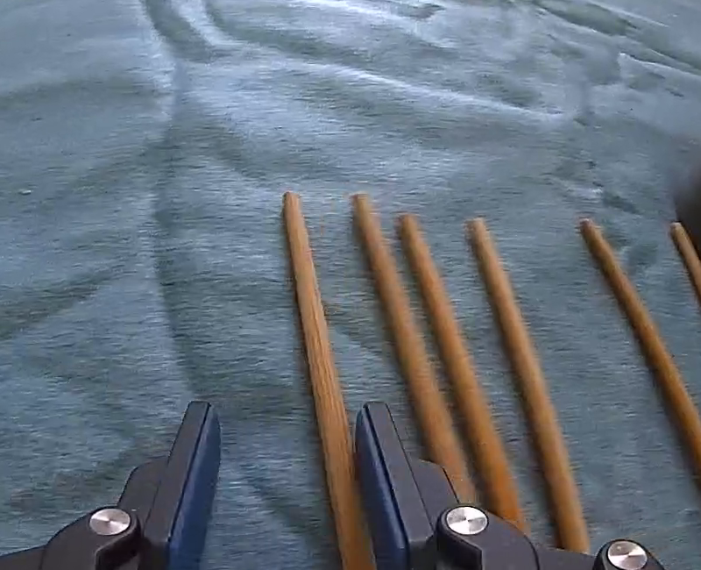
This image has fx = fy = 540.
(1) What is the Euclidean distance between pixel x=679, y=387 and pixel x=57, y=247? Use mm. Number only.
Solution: 201
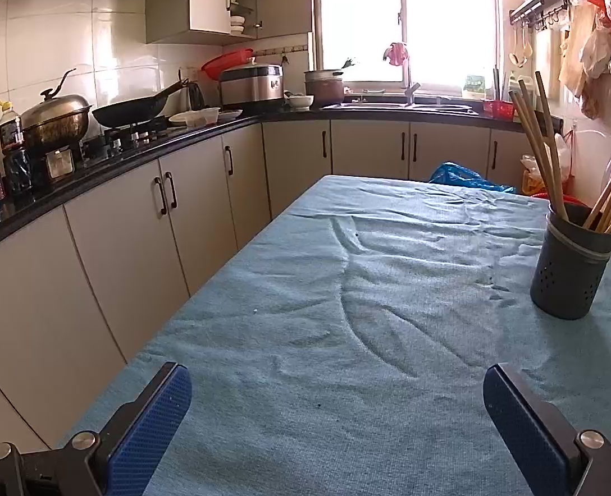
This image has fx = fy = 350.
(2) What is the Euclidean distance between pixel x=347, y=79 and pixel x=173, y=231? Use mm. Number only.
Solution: 1492
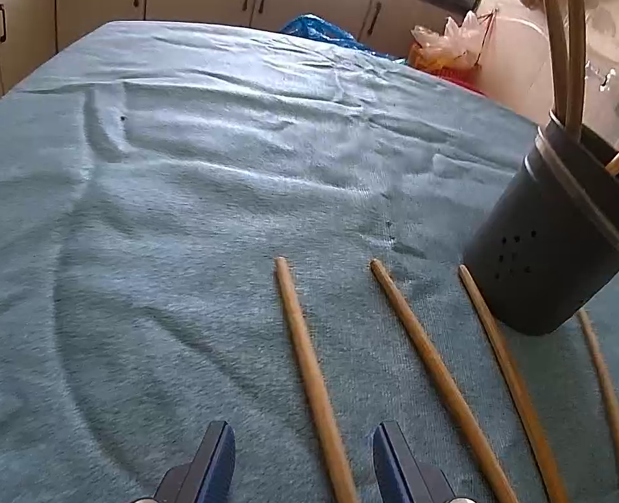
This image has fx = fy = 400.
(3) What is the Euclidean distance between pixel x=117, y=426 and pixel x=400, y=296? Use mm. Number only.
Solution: 131
